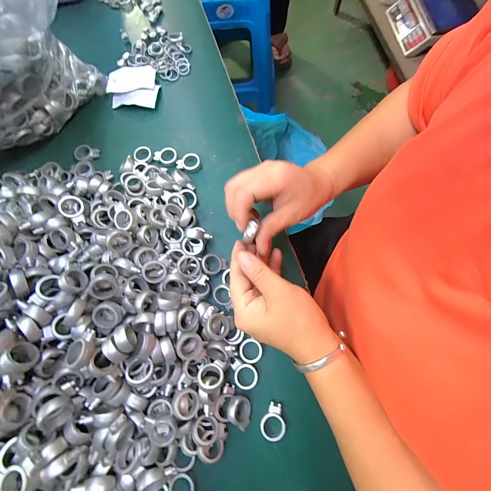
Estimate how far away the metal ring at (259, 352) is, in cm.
28.0
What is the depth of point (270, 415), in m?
0.255
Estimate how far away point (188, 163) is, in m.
0.342
